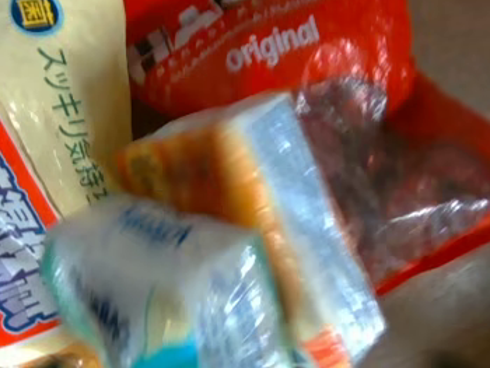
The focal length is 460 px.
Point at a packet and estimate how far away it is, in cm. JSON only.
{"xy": [157, 273], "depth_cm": 8.9}
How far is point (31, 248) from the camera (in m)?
0.142
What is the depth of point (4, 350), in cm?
15.2
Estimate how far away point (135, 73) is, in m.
0.140
